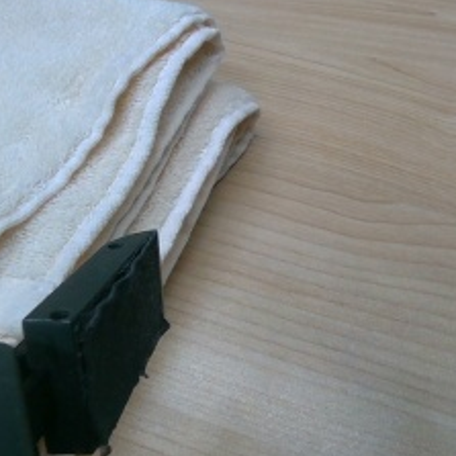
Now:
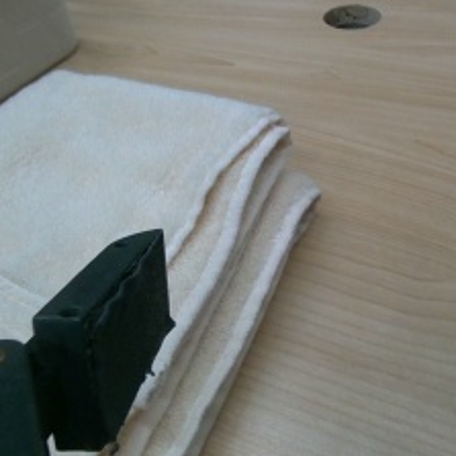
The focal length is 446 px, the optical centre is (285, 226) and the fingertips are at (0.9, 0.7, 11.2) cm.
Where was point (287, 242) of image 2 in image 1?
[215, 157]
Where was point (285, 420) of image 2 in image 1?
[210, 352]
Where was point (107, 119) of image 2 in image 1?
[4, 19]
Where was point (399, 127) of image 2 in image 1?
[353, 45]
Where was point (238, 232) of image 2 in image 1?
[154, 142]
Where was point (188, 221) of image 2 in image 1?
[95, 130]
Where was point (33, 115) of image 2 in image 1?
out of view
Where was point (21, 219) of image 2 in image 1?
out of view
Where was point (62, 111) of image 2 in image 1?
out of view
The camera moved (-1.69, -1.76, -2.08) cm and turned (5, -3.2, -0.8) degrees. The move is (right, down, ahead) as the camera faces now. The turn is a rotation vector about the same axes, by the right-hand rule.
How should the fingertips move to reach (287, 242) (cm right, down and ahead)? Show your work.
In image 1: (215, 157)
Lens distortion: small
With the camera's turn undone = (215, 157) rotated by (-5, 3.2, 0.8) degrees = (242, 196)
Parallax in y = 196 - 242 = -46 px
Pixels from centre = 196 - 226 = -30 px
Depth = (focal length × move down - pixels from centre × move ahead) / parallax = (446 × (-1.76) - (-30) × (-2.08)) / (-46) = (-784.96 - 62.4) / (-46) = -847.36 / (-46) = 18.4 cm
Right of the camera = (x - centre x) × depth / focal length = (287 - 285) × 18.4 / 446 = 0.1 cm
Down from the camera = (y - centre y) × depth / focal length = (242 - 226) × 18.4 / 446 = 0.7 cm
Offset = (right, down, depth) - fingertips = (0.1, 0.7, 18.4) - (0.9, 0.7, 11.2) = (-0.8, 0.0, 7.2) cm
Would closing now pinch that exact spot? no
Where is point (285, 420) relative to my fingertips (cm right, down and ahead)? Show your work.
In image 1: (210, 352)
Lens distortion: small
With the camera's turn undone = (210, 352) rotated by (-5, 3.2, 0.8) degrees = (232, 393)
Parallax in x = 232 - 285 = -53 px
Pixels from centre = 232 - 285 = -53 px
Depth = (focal length × move right - pixels from centre × move ahead) / parallax = (446 × (-1.69) - (-53) × (-2.08)) / (-53) = (-753.74 - 110.24) / (-53) = -863.98 / (-53) = 16.3 cm
Right of the camera = (x - centre x) × depth / focal length = (285 - 285) × 16.3 / 446 = 0.0 cm
Down from the camera = (y - centre y) × depth / focal length = (420 - 226) × 16.3 / 446 = 7.1 cm
Offset = (right, down, depth) - fingertips = (0.0, 7.1, 16.3) - (0.9, 0.7, 11.2) = (-0.9, 6.4, 5.1) cm
Would closing now pinch that exact spot? no
